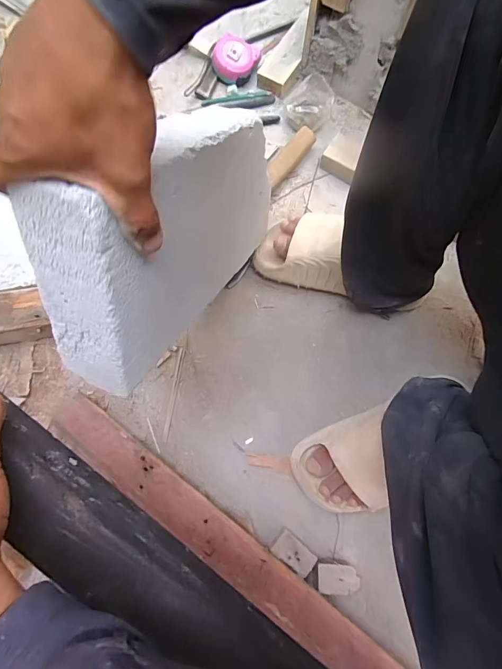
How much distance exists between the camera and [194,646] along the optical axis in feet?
0.763

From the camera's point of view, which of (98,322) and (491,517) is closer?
(491,517)

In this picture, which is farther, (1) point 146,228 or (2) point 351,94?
(2) point 351,94

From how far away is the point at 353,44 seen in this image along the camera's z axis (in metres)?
0.633

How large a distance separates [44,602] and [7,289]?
0.507m

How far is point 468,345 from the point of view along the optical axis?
61.9 centimetres

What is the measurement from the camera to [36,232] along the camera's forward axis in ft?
0.857

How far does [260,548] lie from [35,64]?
0.523 metres

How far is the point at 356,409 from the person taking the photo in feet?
1.921

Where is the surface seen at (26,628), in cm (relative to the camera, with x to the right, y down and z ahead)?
(-9.5, 12.5, 16.1)

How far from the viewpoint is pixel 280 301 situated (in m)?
0.626

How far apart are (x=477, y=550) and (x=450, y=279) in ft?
1.723

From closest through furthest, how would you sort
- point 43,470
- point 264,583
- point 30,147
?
point 30,147 < point 43,470 < point 264,583

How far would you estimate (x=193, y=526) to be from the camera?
48.2cm

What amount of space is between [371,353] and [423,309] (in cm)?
12.2

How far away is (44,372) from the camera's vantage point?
22.73 inches

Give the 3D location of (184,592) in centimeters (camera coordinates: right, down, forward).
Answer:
(-4.3, 16.7, 24.5)

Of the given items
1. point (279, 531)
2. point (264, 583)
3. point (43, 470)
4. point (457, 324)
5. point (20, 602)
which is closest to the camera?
point (20, 602)

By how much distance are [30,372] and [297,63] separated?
71.4 centimetres

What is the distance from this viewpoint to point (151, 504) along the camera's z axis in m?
0.495

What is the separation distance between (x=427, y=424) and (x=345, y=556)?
0.256 metres

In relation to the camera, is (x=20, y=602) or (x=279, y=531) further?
(x=279, y=531)

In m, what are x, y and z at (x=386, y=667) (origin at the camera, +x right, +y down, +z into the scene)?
(0.160, 0.392, 0.449)
